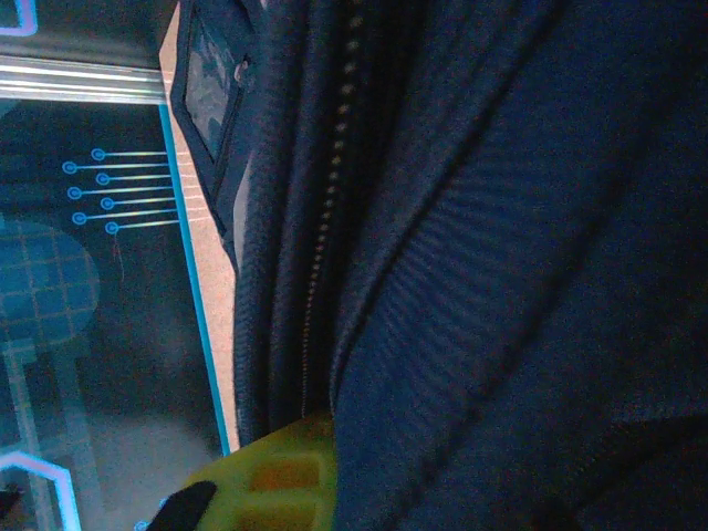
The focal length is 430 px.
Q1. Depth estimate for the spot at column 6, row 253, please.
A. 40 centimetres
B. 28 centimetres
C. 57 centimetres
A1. C

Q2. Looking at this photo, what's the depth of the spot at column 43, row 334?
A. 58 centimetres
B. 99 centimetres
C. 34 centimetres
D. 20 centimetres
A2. A

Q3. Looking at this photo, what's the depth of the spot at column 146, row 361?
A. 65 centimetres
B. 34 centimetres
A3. A

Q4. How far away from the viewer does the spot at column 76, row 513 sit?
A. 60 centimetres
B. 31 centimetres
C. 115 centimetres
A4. A

